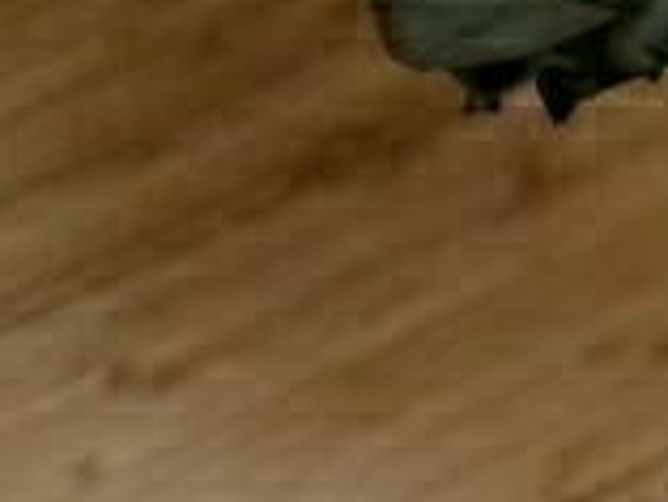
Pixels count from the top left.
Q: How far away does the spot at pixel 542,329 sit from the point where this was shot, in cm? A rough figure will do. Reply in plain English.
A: Seen from the camera, the spot at pixel 542,329 lies at a depth of 41 cm.
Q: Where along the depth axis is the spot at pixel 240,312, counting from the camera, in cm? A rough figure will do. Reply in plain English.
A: The camera is separated from the spot at pixel 240,312 by 40 cm.
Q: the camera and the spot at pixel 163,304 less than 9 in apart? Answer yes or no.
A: no
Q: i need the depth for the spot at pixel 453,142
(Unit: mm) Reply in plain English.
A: Along the camera's viewing axis, the spot at pixel 453,142 is 418 mm out.
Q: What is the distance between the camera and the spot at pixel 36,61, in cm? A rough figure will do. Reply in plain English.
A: The distance between the lens and the spot at pixel 36,61 is 41 cm.
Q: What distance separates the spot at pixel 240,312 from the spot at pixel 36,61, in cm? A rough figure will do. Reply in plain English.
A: The distance from the spot at pixel 240,312 to the spot at pixel 36,61 is 10 cm.
